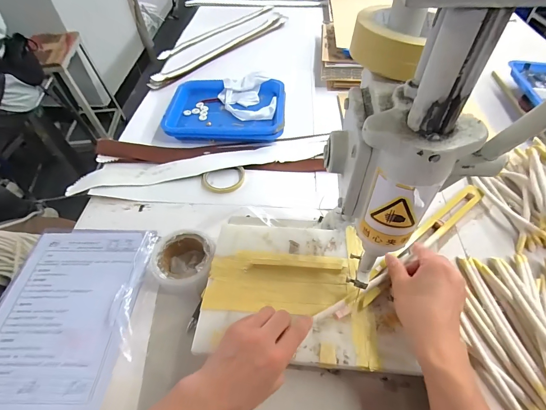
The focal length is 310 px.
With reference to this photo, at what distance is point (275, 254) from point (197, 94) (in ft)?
1.771

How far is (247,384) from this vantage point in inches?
11.96

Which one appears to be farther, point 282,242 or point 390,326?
point 282,242

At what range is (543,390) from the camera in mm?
324

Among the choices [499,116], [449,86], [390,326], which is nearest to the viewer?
[449,86]

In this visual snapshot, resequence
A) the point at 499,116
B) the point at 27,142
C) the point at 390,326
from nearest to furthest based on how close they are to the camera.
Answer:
the point at 390,326 < the point at 499,116 < the point at 27,142

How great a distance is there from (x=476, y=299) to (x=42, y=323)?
0.625 metres

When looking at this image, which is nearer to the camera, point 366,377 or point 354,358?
point 354,358

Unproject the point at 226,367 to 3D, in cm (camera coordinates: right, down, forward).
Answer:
(-4.7, 16.4, 30.8)

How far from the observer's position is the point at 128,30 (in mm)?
1868

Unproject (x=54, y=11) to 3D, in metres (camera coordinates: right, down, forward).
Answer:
(-0.990, -0.876, 1.381)

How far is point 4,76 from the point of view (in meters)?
1.011

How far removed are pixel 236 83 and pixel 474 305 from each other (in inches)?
26.88

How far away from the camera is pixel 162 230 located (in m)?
0.565

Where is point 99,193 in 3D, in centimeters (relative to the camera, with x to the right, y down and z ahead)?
(-34.9, -2.2, 61.5)

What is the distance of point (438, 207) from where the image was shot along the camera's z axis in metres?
0.518

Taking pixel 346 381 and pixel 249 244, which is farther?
pixel 249 244

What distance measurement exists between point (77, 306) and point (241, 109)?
1.711 feet

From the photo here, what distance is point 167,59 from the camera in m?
0.936

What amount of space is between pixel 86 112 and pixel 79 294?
4.166 ft

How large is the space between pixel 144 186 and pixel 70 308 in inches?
10.40

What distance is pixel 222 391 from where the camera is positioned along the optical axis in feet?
0.973

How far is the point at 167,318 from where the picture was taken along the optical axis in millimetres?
459
